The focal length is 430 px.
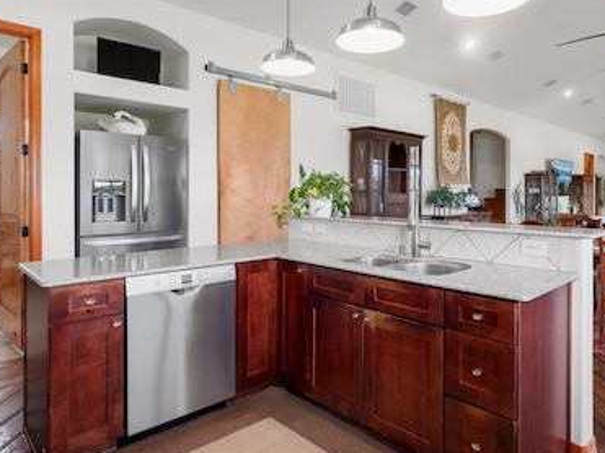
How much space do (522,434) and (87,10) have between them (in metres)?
4.14

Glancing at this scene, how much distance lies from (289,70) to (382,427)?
2.08 meters

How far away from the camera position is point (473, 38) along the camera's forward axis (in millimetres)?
5208

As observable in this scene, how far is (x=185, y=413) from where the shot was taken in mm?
2479

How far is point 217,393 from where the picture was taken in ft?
8.52

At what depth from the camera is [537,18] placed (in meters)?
4.88

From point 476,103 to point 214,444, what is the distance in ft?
23.2

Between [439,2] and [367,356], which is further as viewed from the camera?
[439,2]

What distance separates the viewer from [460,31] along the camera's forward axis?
4.98m

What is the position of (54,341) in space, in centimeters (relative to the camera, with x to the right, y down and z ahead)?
(-107, 49, 205)

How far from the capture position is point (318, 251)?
2845 millimetres

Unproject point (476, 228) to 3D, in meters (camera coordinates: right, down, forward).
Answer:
(0.99, 0.01, 2.34)

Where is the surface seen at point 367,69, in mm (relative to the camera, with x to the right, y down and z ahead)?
(912, -2161, 5674)

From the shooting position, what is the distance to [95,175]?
3.68 m

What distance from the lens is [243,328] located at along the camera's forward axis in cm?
267

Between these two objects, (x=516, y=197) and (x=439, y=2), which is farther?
(x=516, y=197)

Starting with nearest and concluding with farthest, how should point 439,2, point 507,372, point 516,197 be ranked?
point 507,372 → point 439,2 → point 516,197

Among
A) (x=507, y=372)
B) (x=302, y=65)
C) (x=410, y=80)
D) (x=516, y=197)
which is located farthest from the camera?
(x=516, y=197)

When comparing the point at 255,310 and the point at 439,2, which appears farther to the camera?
the point at 439,2

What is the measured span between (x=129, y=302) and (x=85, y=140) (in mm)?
1957

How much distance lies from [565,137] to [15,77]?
433 inches

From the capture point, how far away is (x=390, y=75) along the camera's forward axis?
5967 mm

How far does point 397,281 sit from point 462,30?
13.8ft
